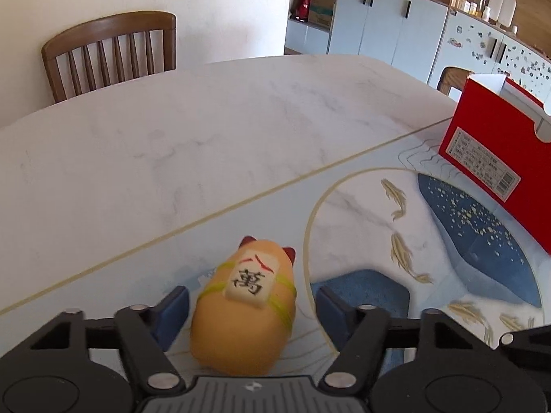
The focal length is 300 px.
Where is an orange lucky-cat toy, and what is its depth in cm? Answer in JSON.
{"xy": [245, 309], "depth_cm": 12.3}
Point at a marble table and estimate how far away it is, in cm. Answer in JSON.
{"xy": [174, 133], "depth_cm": 29.9}
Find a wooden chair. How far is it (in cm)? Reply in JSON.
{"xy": [114, 26], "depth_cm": 74.3}
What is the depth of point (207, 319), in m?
0.124
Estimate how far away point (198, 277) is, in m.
0.189
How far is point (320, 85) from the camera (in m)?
0.417
